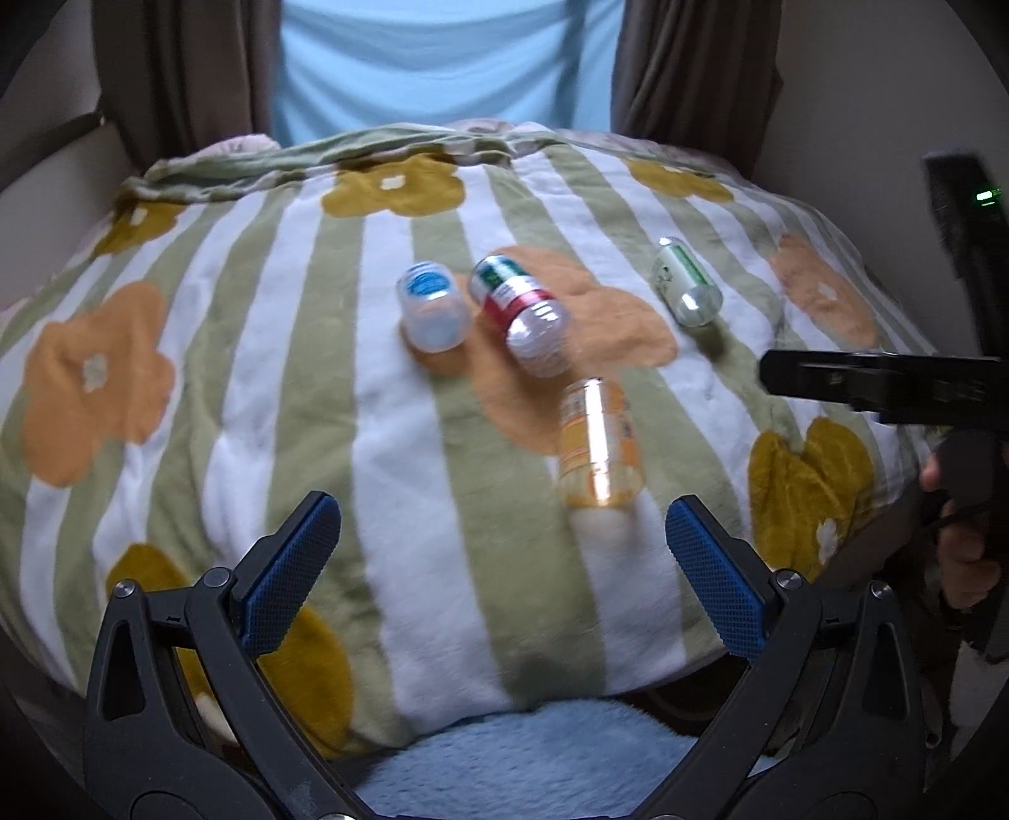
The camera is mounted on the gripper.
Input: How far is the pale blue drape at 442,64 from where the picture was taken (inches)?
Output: 33.4
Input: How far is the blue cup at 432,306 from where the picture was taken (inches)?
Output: 12.8
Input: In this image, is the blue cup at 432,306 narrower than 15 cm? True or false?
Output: true
